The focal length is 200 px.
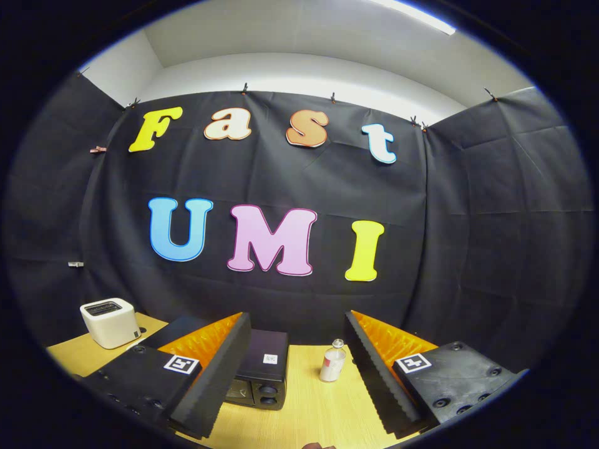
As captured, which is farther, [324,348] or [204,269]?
[204,269]

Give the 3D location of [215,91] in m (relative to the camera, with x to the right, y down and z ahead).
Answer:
(-0.474, -0.884, 0.858)

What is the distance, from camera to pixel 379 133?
92.6 centimetres

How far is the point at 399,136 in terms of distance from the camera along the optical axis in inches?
37.14

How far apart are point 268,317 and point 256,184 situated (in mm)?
671

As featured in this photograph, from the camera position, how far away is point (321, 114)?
900 millimetres

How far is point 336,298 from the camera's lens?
0.848 m

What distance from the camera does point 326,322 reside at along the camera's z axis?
0.835 meters

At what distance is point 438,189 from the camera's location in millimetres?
869

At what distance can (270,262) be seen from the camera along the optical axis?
83.3cm

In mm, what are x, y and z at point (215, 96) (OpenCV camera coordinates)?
(-464, -836, 857)

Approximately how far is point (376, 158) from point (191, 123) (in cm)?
96.5

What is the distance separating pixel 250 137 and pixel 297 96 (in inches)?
15.42

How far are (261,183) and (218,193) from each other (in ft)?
0.639

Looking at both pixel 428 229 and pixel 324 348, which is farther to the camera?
pixel 428 229

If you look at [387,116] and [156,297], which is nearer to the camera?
[156,297]

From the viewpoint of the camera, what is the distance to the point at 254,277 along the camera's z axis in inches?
32.34
